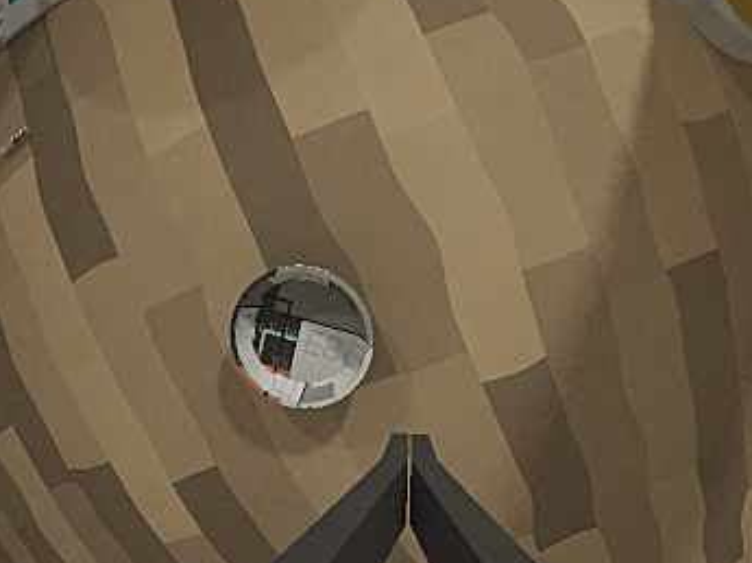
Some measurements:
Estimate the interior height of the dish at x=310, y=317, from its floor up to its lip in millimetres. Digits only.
10

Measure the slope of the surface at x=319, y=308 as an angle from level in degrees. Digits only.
0

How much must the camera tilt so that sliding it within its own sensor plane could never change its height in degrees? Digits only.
8

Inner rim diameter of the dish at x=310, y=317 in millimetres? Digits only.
49

